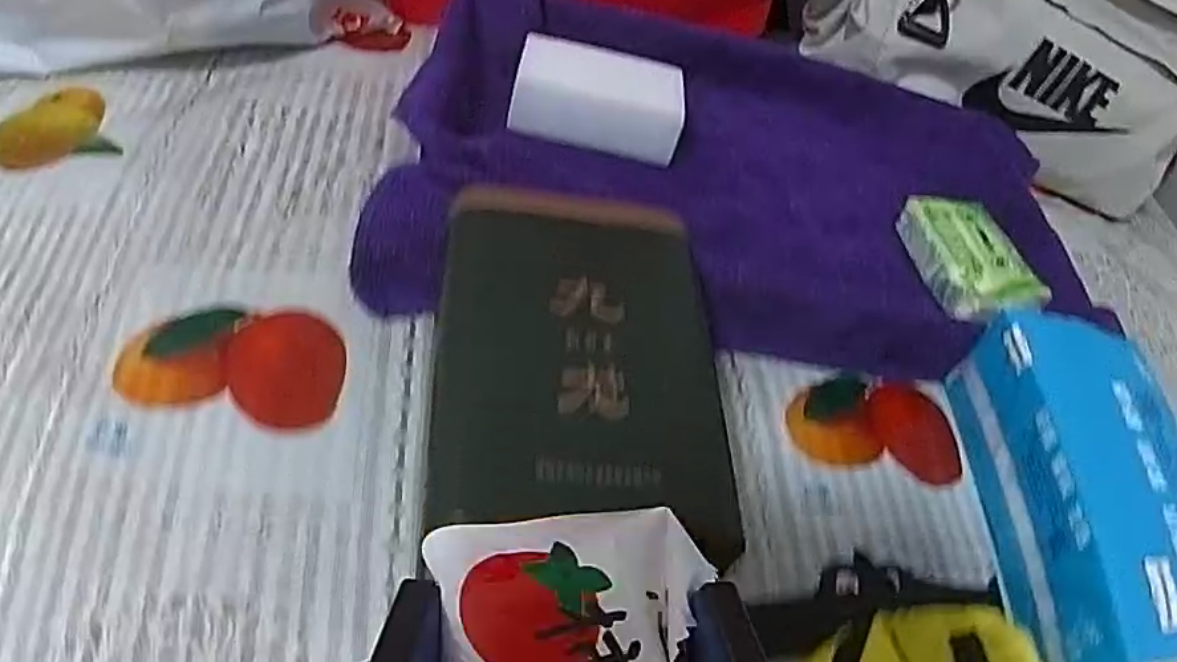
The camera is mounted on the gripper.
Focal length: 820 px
If the white block at 583,96 rolls and bumps the blue tissue pack, does the blue tissue pack get pushed right or left as the camera sees it?
right

Suppose a robot labels objects in order along a horizontal pass, and the white block at 583,96 gets an earlier label than the blue tissue pack. Did it start at the left or right?
left

If the arm drove the camera straight at either of the white block at 583,96 or the blue tissue pack at the same speed, which would leave less time to stop before impact?
the blue tissue pack

Suppose the white block at 583,96 and the blue tissue pack were shifted, keeping their distances from the camera, so it looked straight through both. Which would be at the back, the white block at 583,96 or the blue tissue pack?
the white block

